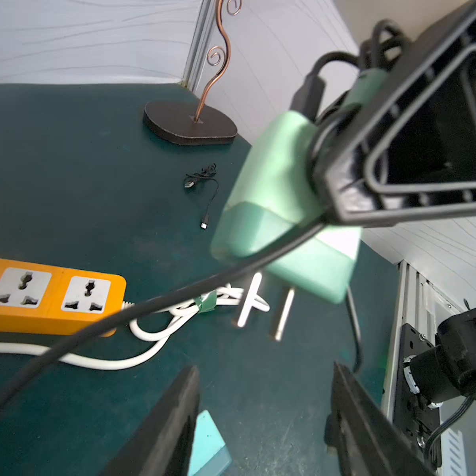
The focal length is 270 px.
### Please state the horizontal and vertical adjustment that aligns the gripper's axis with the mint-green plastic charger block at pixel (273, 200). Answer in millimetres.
2 to the right and 61 up

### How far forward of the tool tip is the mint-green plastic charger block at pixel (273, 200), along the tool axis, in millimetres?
9

